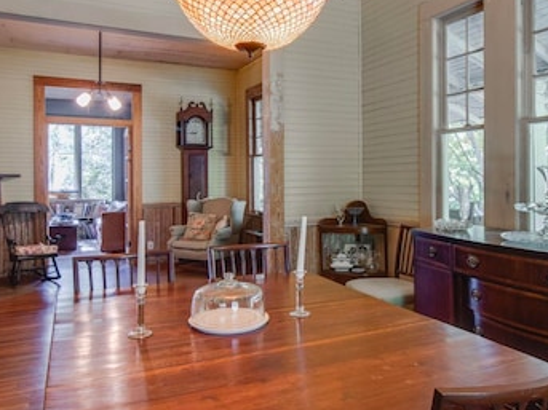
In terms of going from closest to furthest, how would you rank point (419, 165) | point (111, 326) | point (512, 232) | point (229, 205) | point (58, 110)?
point (111, 326) < point (512, 232) < point (419, 165) < point (229, 205) < point (58, 110)

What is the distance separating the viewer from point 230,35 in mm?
1935

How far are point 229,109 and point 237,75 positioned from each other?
57 cm

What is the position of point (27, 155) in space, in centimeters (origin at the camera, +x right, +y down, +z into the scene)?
(-344, -70, 700)

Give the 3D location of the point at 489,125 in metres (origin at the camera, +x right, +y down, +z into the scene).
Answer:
(1.51, -0.56, 3.23)

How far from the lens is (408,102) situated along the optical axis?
13.3 feet

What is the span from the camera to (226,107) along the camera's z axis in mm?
8010

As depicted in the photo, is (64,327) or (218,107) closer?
(64,327)

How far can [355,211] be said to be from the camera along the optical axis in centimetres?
450

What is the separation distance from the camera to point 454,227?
120 inches

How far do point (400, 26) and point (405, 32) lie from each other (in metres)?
0.10

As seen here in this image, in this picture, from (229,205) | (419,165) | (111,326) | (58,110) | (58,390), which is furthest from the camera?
(58,110)

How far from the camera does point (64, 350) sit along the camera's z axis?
1625 millimetres

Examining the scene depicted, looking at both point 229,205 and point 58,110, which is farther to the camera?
point 58,110

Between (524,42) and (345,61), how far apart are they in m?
1.89

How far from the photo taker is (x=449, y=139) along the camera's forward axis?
3.73m

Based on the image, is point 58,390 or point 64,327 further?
point 64,327

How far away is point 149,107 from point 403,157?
473 cm

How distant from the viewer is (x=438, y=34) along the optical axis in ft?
12.2

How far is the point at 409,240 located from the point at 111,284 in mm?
3751

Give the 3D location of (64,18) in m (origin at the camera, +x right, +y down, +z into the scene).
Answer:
(-1.55, -1.40, 3.66)

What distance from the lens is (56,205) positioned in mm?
11363

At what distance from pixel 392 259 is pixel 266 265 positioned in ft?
4.55
